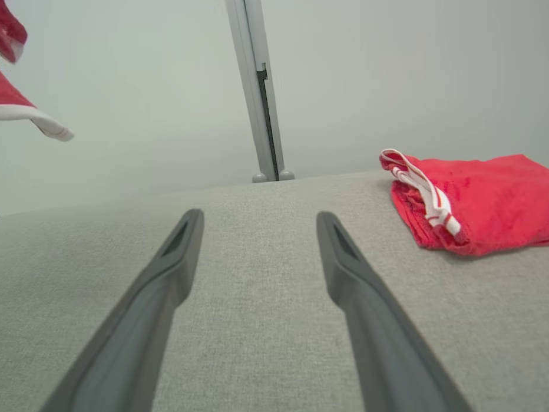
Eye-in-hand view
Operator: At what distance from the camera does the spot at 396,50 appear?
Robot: About 568 mm from the camera.
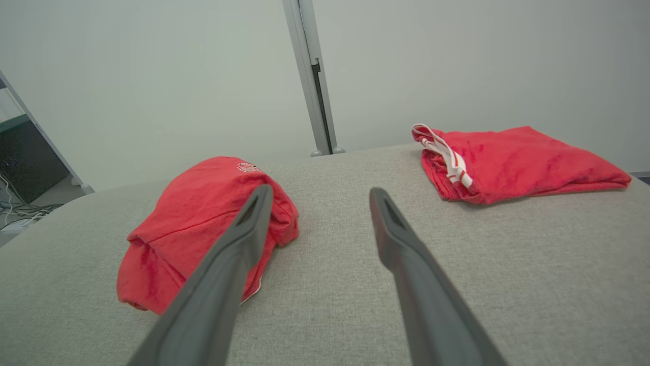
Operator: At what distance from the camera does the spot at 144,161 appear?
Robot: About 869 mm from the camera.
